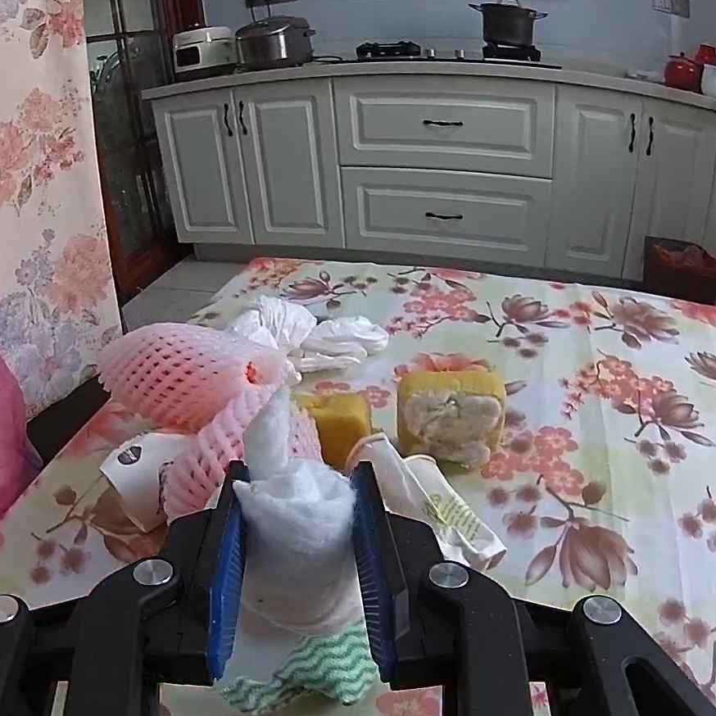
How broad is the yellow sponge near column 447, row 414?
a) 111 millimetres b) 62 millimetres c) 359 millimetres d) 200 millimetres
b
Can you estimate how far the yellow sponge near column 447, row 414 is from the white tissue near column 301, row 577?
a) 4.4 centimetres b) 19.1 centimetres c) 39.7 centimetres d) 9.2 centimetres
b
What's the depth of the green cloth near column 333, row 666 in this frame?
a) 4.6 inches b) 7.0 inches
b
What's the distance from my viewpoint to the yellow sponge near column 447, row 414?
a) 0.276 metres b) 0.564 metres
a
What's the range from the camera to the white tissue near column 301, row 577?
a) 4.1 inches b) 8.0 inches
a
